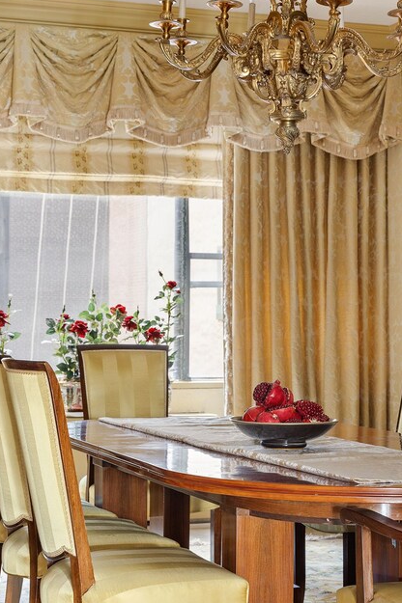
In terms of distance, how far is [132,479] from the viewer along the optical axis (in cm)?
385

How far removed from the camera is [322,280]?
5.91 meters

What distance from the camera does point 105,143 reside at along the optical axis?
19.3ft

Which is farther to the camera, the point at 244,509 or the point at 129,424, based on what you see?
the point at 129,424

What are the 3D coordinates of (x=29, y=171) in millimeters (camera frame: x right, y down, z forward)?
(-952, -722, 5761)

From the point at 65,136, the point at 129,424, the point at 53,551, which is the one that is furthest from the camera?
the point at 65,136

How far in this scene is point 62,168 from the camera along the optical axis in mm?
5814

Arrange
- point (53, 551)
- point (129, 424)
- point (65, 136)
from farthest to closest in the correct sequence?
point (65, 136), point (129, 424), point (53, 551)

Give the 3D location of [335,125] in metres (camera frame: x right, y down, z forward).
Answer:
(0.75, -0.97, 5.76)

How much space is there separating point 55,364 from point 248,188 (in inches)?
60.0

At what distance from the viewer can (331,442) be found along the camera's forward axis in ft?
11.2

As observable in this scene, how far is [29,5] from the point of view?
5390mm

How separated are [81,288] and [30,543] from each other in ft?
10.8

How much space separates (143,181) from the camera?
5.97 m

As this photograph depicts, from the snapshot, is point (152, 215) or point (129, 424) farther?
point (152, 215)

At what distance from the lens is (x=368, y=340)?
5.99 m

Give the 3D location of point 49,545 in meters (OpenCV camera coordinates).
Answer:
(-0.40, 0.64, 2.66)

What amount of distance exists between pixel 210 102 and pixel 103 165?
0.73 metres

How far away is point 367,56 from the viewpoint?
3.53 metres

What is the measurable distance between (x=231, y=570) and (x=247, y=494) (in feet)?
1.16

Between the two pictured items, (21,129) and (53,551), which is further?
(21,129)

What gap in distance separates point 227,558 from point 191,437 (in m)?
0.73

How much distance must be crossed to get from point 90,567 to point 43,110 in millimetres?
3253
